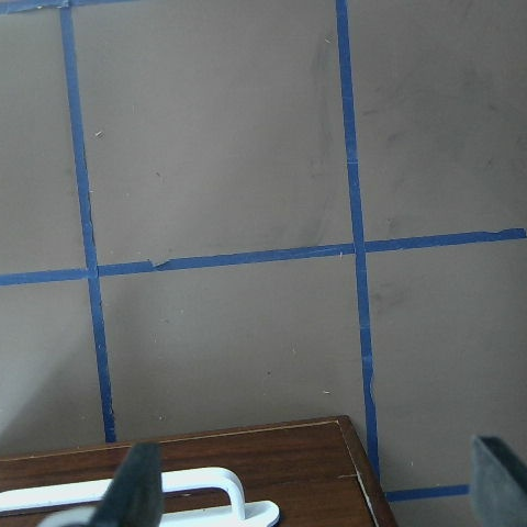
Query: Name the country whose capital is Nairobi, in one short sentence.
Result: Nairobi is the capital of Kenya.
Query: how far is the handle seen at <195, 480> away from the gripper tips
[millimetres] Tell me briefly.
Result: My estimate: 187 mm.
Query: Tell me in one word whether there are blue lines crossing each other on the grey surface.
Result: Yes
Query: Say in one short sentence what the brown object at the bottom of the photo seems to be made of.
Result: It seems to be made of dark wood or a wood-look material.
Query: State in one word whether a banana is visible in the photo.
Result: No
